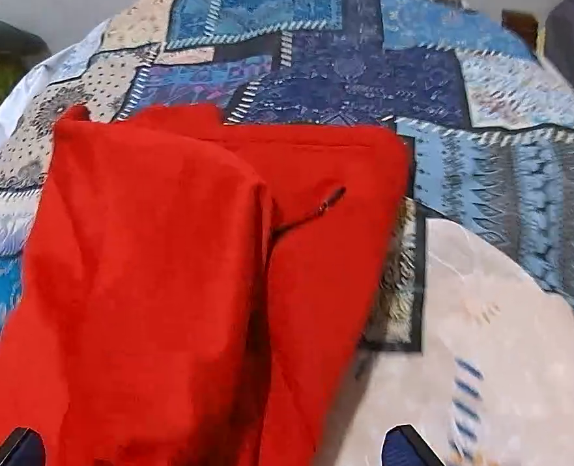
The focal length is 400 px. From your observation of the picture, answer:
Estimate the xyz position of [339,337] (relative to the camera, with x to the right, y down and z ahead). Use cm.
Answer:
(2.4, 4.6, 17.5)

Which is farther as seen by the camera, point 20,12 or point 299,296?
point 20,12

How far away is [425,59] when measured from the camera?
381mm

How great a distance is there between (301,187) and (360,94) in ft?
0.577

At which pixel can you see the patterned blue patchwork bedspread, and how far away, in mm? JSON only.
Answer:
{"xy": [502, 146], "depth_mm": 292}

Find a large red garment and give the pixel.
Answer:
(183, 315)

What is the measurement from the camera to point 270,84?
0.383 metres

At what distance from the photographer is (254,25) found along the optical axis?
1.688 ft

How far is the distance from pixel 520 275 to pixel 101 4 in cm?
160.5

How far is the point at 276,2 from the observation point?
1.711 ft

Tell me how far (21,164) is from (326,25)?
46.0cm

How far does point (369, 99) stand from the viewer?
1.148 ft

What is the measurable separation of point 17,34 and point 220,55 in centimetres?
131.9

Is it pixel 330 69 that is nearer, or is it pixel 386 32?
pixel 330 69

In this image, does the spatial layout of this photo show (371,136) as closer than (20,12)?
Yes

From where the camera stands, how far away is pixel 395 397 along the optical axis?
0.184m

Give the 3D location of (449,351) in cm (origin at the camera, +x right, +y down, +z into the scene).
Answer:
(8.5, 5.6, 18.9)

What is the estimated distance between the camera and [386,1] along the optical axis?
48.0 cm

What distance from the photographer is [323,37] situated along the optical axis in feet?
1.563
